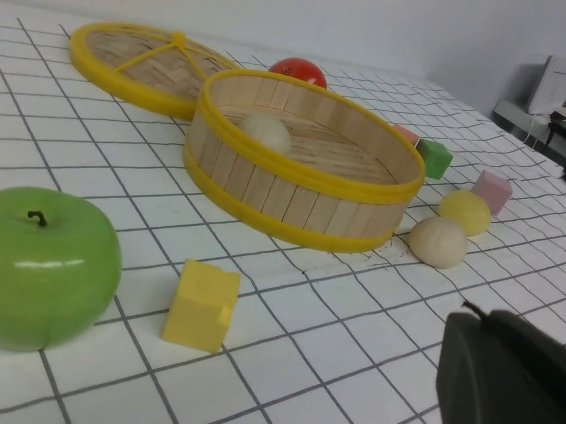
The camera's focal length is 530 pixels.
In the depth comparison of the green cube seen at x=435, y=155 and the yellow cube seen at x=197, y=324, the closer one is the yellow cube.
The real width of the yellow cube seen at x=197, y=324 is roughly 33 mm.
At full length, the yellow cube seen at x=197, y=324 measures close to 48 mm.
